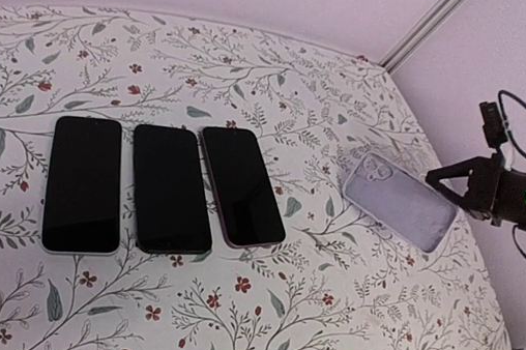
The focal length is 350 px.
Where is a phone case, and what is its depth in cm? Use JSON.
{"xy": [379, 187], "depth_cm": 44.3}
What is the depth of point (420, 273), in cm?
46.9
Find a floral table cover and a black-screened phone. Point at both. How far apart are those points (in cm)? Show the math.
Floral table cover: at (234, 343), depth ≈ 31.1 cm
Black-screened phone: at (170, 198), depth ≈ 33.6 cm
Difference in the image plane ≈ 14.7 cm
Depth difference = 33.6 − 31.1 = 2.5 cm
Straight-line distance = √(difference in the image plane² + depth difference²) = √(14.7² + 2.5²) = 14.9 cm
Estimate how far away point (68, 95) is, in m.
0.34
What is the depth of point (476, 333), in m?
0.48
